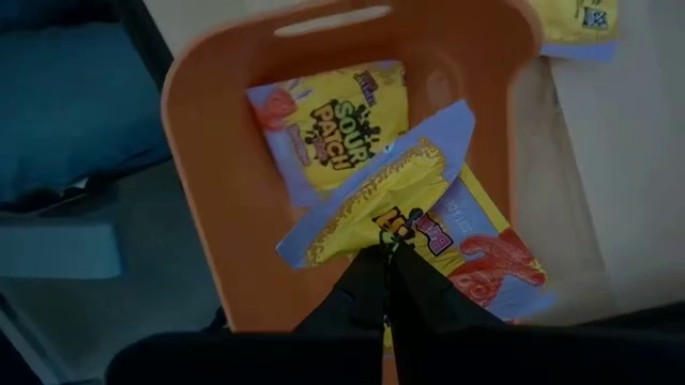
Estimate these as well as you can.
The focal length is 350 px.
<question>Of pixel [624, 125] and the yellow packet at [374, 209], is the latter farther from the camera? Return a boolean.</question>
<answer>false</answer>
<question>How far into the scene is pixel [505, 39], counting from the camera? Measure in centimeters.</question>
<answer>That's 12.6 centimeters.</answer>
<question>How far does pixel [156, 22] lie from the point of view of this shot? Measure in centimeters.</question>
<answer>That's 20.7 centimeters.</answer>
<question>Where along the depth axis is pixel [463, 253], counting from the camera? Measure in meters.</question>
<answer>Its depth is about 0.107 meters.</answer>
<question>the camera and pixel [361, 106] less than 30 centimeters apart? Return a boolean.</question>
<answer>true</answer>
